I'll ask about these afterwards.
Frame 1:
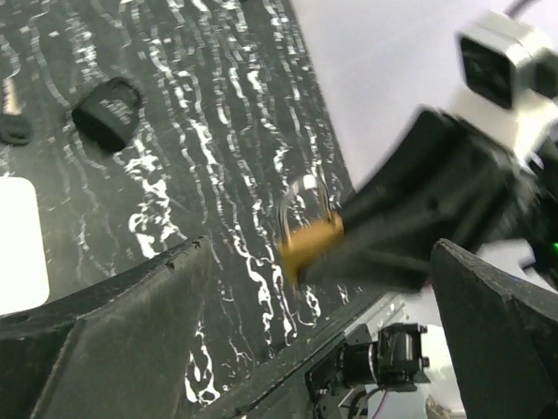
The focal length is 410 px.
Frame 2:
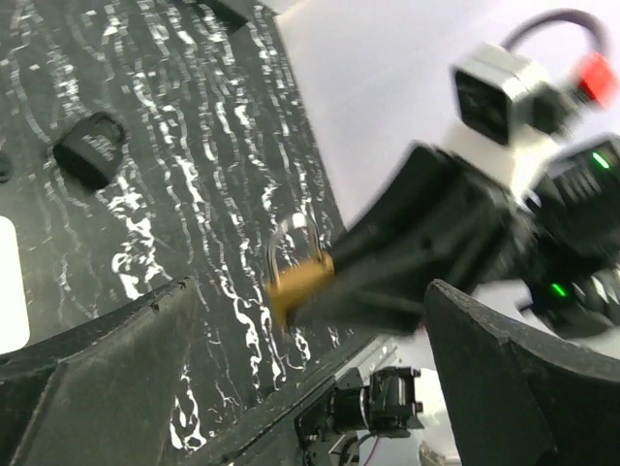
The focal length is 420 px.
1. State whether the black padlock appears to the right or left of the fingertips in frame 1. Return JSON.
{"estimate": "left"}
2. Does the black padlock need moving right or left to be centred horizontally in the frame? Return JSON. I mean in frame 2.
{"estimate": "right"}
